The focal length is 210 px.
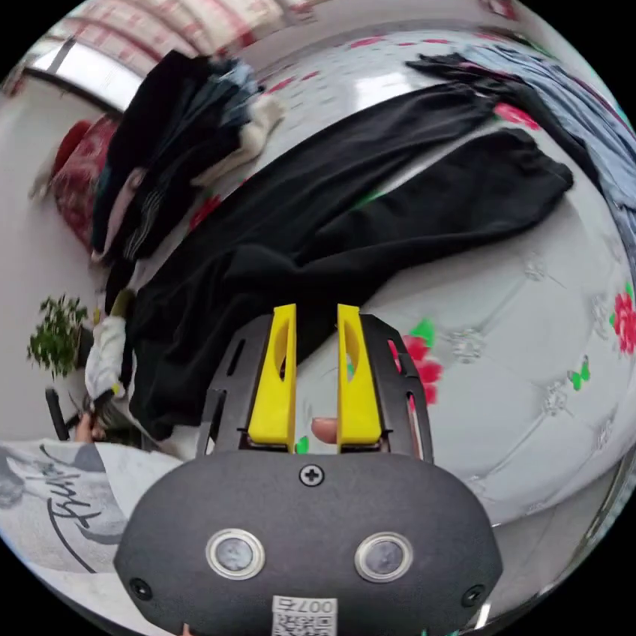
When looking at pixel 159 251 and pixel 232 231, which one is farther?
pixel 159 251

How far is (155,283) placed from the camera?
0.471 metres

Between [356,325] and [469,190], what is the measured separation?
249 mm

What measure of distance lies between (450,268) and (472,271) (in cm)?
2.4

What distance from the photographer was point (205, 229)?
0.414 metres

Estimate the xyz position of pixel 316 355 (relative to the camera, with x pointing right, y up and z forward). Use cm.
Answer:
(-0.1, -4.3, 23.5)

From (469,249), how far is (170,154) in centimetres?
64.4

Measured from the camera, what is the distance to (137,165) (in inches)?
12.61

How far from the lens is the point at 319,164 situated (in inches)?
11.68

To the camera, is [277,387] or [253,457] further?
[277,387]

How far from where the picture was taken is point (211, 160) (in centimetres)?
39.2

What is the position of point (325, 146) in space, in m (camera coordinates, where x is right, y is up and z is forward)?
(0.018, 0.308, 0.305)

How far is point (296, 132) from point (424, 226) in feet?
1.330

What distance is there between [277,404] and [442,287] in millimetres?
196

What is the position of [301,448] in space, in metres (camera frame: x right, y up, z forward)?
(-0.016, -0.150, 0.215)

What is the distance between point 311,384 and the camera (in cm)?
23.0

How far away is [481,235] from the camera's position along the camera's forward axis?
17.4cm

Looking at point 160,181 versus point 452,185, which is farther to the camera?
point 160,181

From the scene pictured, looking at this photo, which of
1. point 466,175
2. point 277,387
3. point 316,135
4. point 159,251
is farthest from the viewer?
point 159,251

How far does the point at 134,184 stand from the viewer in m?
0.342

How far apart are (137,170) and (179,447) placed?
0.662m

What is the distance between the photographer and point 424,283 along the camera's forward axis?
0.201m

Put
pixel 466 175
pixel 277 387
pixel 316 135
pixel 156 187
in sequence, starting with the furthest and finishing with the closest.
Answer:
1. pixel 156 187
2. pixel 316 135
3. pixel 466 175
4. pixel 277 387
